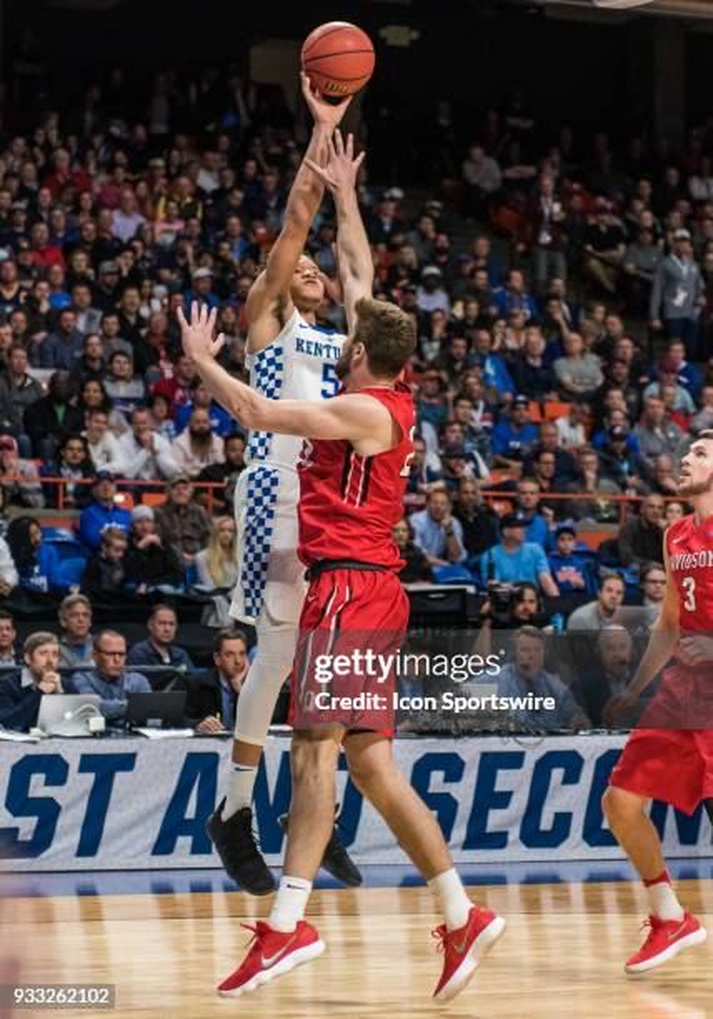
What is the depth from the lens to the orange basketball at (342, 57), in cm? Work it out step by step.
Edge pixels: (337, 21), (337, 102)
Actual span across the line of sight ≈ 32.9 cm
Apparent span = 102 − 21 = 81 px
Focal length ≈ 1860 px
Depth = focal length × actual span ÷ apparent span = 1860 × 32.9 ÷ 81 = 755.5 cm
